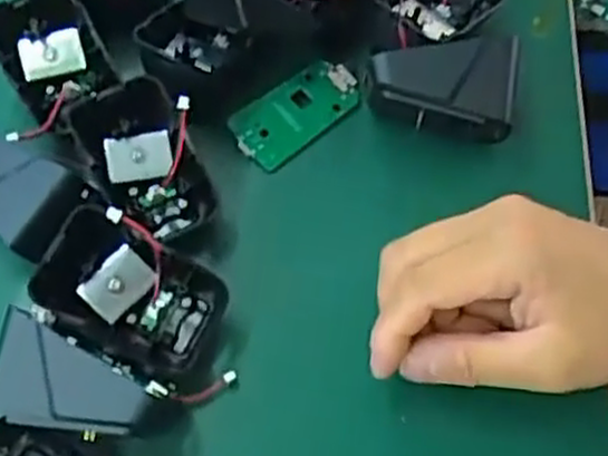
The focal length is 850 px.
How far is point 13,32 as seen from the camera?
0.38 metres

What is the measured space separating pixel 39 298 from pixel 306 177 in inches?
5.22

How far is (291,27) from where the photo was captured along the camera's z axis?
38.5 centimetres

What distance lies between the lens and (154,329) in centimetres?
34.4

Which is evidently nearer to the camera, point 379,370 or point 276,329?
point 379,370

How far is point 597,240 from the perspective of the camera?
31.5 centimetres

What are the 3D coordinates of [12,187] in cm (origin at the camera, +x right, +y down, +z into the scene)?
(-11.7, -1.6, 33.9)

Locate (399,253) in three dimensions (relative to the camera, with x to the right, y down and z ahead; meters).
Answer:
(0.037, 0.010, 0.324)

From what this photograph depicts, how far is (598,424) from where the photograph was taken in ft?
1.13

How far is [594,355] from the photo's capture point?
30.8 centimetres

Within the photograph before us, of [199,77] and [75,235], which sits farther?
[199,77]

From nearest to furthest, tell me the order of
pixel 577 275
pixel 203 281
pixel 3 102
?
1. pixel 577 275
2. pixel 203 281
3. pixel 3 102

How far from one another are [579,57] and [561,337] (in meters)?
0.32

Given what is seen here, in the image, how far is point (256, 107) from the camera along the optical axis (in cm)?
38.9

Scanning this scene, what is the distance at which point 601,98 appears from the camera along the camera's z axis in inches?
24.28

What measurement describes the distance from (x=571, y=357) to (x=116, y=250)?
0.18 m

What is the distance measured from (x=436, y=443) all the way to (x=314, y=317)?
7.3 centimetres

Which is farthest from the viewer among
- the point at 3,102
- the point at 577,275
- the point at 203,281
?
the point at 3,102

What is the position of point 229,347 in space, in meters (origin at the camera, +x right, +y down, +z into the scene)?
(-0.031, 0.049, 0.353)

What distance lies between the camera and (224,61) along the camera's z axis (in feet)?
1.30

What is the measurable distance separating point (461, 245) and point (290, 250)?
0.10m

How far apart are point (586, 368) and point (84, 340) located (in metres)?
0.19

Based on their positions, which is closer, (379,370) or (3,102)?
(379,370)
